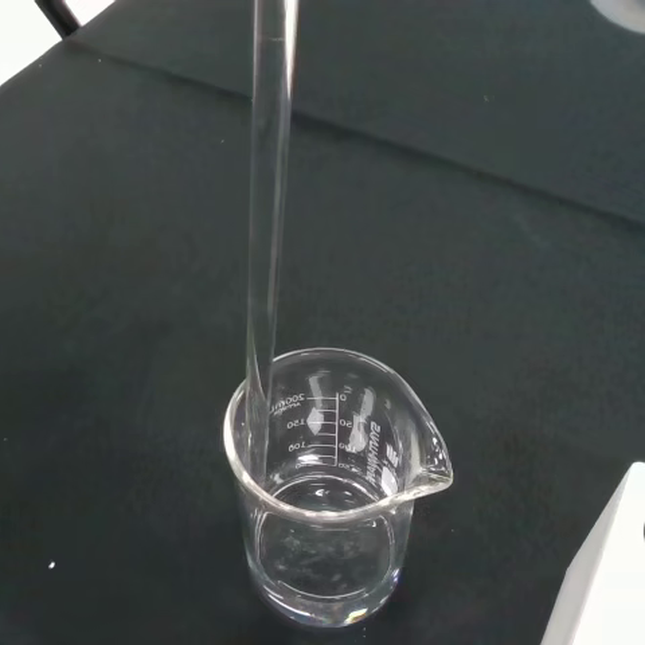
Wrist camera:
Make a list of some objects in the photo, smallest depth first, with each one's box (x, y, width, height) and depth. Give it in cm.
white box: [542, 462, 103, 183], 24.3 cm
clear glass beaker: [224, 348, 229, 280], 33.6 cm

